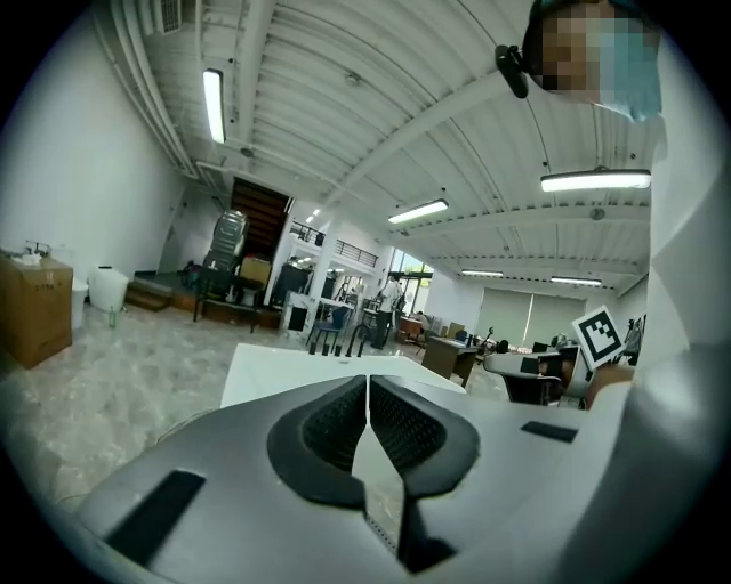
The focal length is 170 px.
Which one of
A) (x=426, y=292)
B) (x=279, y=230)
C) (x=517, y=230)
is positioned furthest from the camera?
(x=426, y=292)

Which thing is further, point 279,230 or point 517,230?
point 279,230

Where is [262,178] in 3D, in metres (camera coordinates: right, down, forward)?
(-1.909, -2.037, 2.533)

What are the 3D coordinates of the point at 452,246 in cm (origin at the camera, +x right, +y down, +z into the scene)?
(215.4, -106.8, 396.9)

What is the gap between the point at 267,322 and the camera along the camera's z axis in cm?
292.7

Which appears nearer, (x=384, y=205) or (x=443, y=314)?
(x=384, y=205)

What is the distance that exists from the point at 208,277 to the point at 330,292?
2385mm

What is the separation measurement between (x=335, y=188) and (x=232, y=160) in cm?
203.7

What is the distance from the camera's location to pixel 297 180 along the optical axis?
287.5 cm

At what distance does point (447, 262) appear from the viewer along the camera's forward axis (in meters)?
4.623

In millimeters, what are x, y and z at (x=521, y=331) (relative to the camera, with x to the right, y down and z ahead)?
(4579, 1244, 3997)

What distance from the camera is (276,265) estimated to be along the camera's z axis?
3239mm

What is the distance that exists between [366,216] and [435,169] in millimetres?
2174

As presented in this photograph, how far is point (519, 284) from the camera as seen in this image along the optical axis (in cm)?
407.7

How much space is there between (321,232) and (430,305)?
3618 mm

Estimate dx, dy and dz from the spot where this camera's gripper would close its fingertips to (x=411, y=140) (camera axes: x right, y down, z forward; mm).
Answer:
(457, -1593, 1305)

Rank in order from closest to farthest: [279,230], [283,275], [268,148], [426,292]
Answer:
1. [268,148]
2. [283,275]
3. [279,230]
4. [426,292]

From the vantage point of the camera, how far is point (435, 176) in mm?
1974

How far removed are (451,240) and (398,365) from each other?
3358 millimetres

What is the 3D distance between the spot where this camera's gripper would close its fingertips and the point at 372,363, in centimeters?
129.0

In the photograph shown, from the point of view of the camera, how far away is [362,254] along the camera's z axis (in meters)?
4.564

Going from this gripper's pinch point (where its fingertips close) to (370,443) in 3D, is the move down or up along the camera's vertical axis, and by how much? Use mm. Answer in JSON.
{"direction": "down", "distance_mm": 590}

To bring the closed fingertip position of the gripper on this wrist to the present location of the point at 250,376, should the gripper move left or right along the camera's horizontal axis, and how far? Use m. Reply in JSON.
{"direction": "left", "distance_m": 0.533}

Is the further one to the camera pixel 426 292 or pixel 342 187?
pixel 426 292

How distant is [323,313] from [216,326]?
194.7 centimetres

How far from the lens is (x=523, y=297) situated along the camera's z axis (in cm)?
406.8

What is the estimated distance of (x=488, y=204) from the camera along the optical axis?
2093mm
